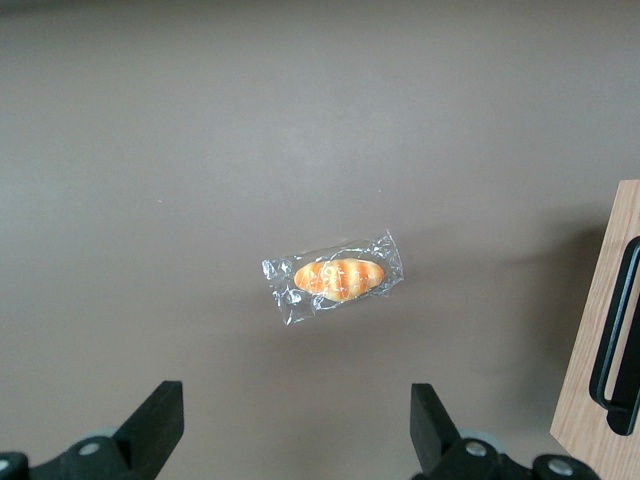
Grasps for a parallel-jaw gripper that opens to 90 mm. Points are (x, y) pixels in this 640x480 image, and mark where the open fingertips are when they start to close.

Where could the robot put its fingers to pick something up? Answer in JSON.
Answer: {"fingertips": [[336, 247], [344, 303]]}

